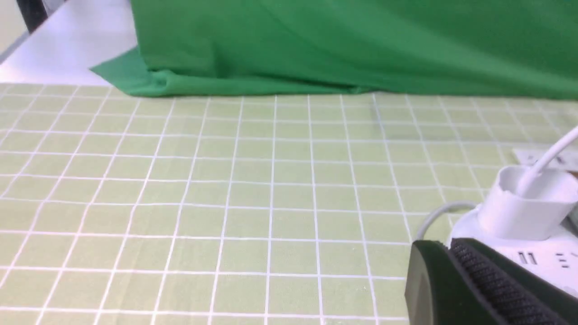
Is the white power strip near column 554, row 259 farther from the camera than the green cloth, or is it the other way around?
green cloth
